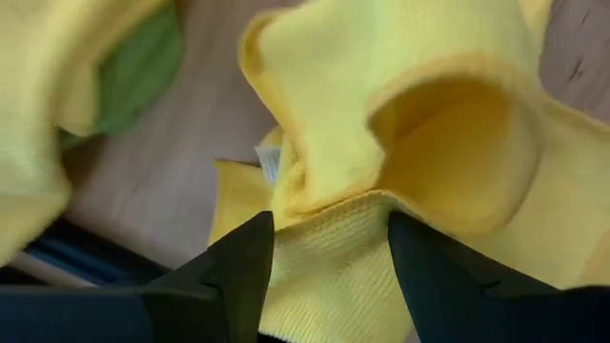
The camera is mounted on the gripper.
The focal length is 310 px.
1. Camera-wise, the point at [165, 53] or the point at [220, 281], which is closer?
The point at [220, 281].
2. Camera-wise, the point at [287, 228] or the point at [265, 203], which is closer?
The point at [287, 228].
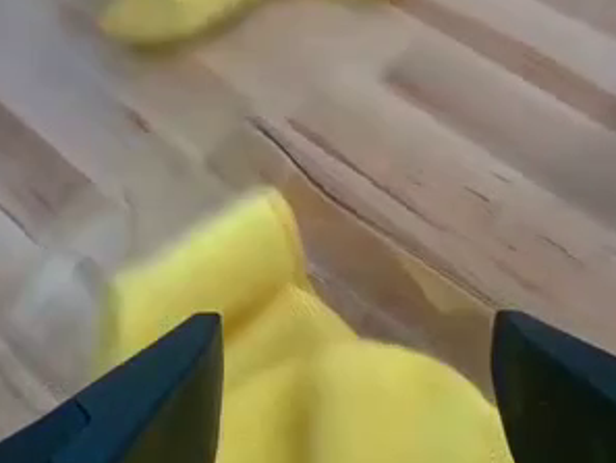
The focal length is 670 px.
3. Camera-wise, the point at [554, 52] or the point at [403, 430], which is closer?
The point at [403, 430].
